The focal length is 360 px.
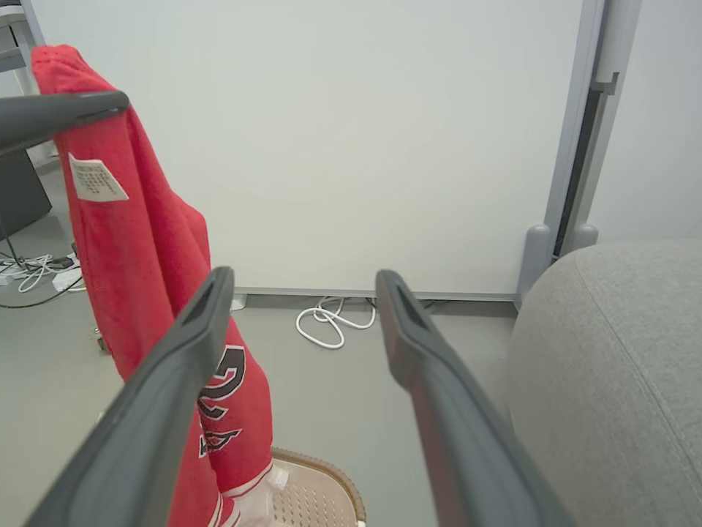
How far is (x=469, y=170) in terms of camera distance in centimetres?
67.7

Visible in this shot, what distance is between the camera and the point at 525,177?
0.67m

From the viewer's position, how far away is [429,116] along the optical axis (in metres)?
0.63

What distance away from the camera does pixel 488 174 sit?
67.7 cm

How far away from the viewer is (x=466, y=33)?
1.853 ft

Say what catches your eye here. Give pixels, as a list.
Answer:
- white cable [329, 322]

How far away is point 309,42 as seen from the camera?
58.9cm

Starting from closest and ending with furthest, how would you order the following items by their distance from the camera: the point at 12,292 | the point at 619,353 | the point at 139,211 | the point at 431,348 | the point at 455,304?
1. the point at 431,348
2. the point at 139,211
3. the point at 619,353
4. the point at 455,304
5. the point at 12,292

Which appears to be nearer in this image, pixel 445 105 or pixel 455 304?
pixel 445 105

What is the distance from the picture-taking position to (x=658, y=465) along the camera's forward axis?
239mm

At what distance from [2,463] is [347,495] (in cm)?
66.3

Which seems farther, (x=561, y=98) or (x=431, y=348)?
(x=561, y=98)

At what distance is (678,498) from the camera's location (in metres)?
0.22

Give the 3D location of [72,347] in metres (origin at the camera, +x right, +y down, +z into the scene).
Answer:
(-0.710, 0.215, 0.824)

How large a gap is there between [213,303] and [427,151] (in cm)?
63.8

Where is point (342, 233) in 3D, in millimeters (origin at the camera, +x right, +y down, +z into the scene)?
(-20, -65, 771)

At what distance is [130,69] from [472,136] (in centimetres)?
65.3

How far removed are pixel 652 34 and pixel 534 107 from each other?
0.18m
